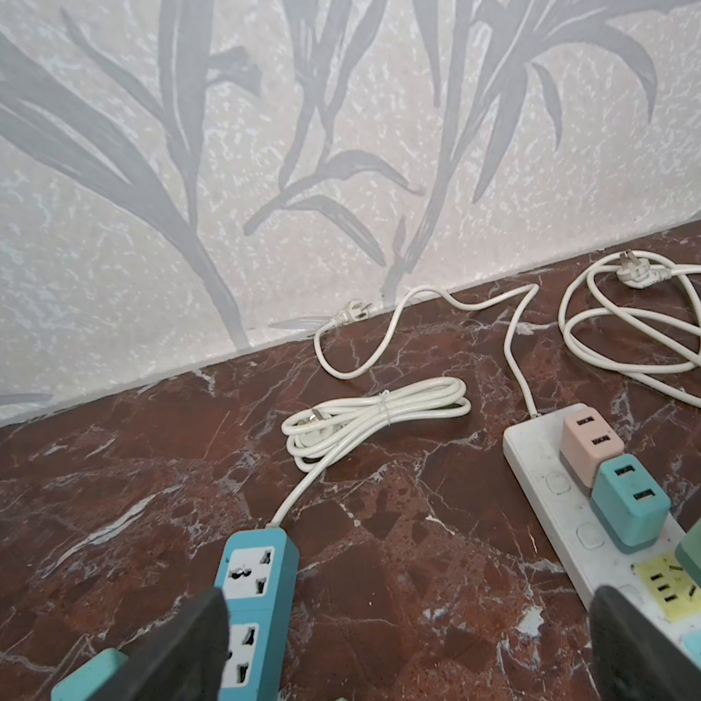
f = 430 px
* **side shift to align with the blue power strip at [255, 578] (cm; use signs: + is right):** -10.8
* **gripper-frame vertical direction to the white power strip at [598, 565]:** down
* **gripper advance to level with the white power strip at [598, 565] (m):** 0.135
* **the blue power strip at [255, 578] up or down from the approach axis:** down
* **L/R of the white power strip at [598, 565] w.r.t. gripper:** right
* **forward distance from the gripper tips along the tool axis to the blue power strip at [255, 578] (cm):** 15.3
